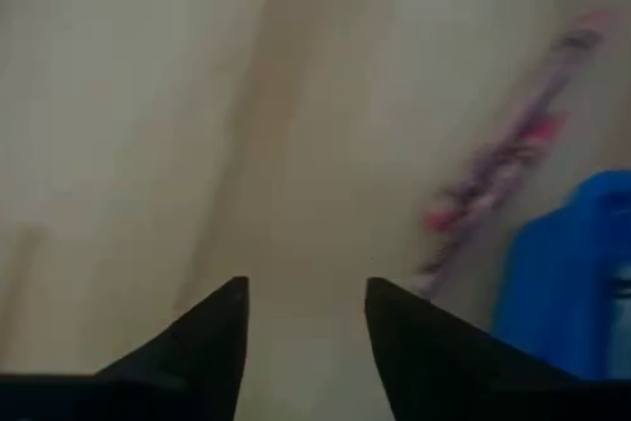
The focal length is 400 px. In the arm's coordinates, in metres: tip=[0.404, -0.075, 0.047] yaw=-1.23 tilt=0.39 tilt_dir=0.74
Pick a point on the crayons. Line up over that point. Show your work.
Crayons: pixel (508, 162)
Where the gripper would land: (320, 278)
Error right in the image: about 0.064 m
Error up in the image: about 0.041 m
Image right, in the arm's axes = (cos(yaw), sin(yaw)) = (cos(-1.23), sin(-1.23)) = (0.334, -0.942)
Image up, in the arm's axes = (-sin(yaw), cos(yaw)) = (0.942, 0.334)
Move = error right * image right + error up * image up = 0.064 * (0.334, -0.942) + 0.041 * (0.942, 0.334) = (0.060, -0.047) m
Target = tip + move = (0.404, -0.075) + (0.060, -0.047) = (0.464, -0.122) m
Distance to move = sqrt(0.060^2 + (-0.047)^2) = 0.076 m
Lined up already (within 0.02 m)? 0.076 >= 0.02, so no
